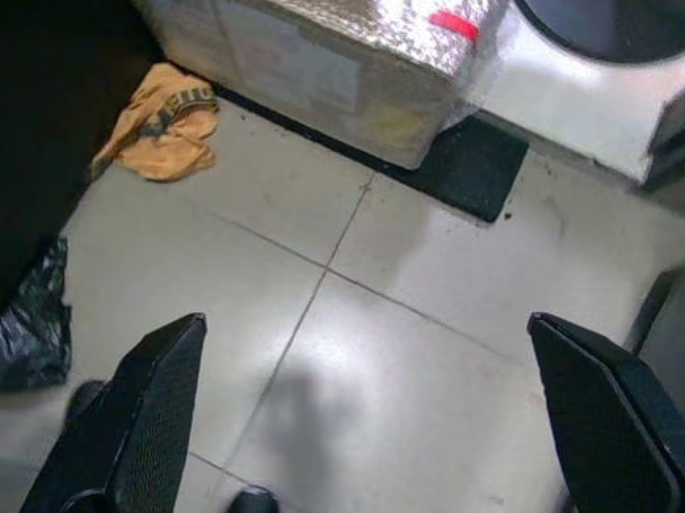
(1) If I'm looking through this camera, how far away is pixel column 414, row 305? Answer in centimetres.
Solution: Somewhere near 71.5 cm.
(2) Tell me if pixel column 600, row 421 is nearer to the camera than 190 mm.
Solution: Yep.
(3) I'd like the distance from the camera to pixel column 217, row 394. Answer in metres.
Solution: 0.670 m.
